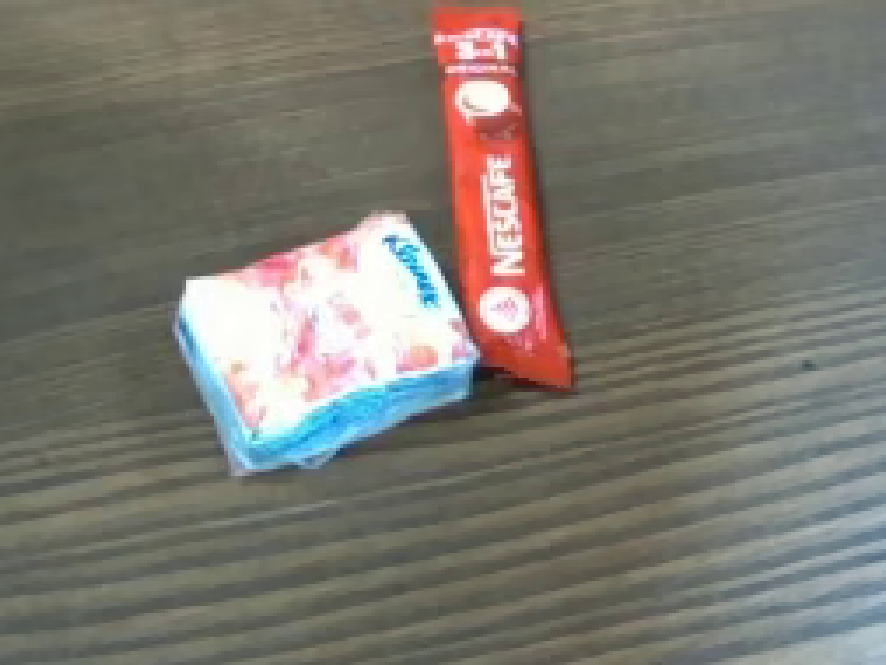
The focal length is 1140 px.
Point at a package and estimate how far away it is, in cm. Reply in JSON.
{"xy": [320, 337], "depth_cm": 30.4}
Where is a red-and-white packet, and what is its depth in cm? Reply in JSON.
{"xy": [478, 29], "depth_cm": 40.7}
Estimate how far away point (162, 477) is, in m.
0.308
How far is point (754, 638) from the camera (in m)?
0.292
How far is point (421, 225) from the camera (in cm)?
36.5
